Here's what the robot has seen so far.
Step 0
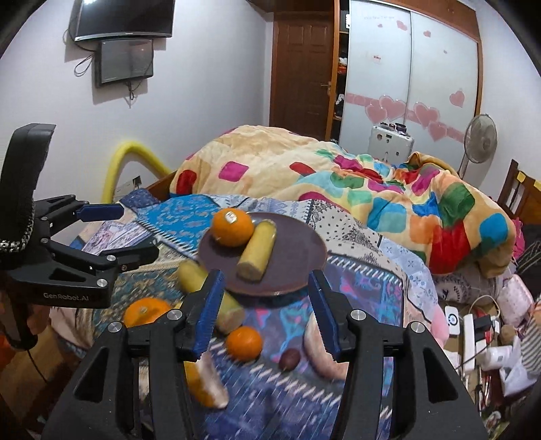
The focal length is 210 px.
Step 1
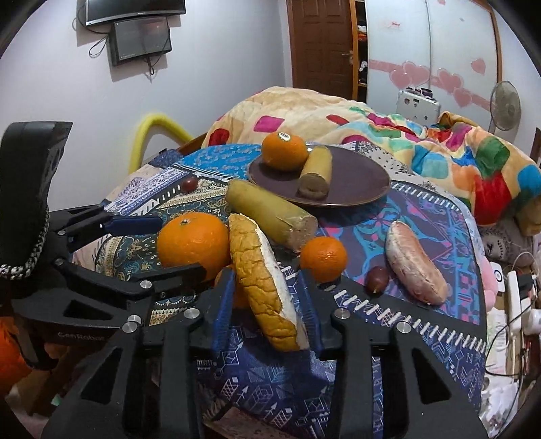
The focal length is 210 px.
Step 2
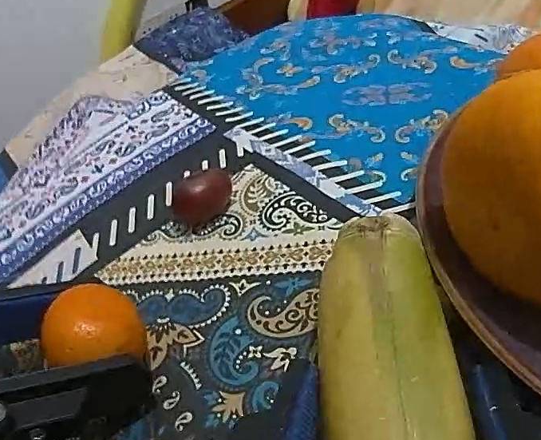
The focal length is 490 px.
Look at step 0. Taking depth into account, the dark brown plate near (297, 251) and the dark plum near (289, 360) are 176 mm apart.
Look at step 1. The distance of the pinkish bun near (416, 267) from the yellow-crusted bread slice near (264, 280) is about 125 mm.
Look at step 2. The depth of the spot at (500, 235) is 110 mm.
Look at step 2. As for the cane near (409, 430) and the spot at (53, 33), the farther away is the spot at (53, 33).
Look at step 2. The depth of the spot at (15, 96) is 1033 mm.
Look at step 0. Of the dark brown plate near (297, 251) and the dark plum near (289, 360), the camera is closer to the dark plum.
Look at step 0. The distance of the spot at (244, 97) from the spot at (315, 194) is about 2126 mm.
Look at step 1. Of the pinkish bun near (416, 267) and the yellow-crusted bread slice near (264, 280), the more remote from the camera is the pinkish bun.
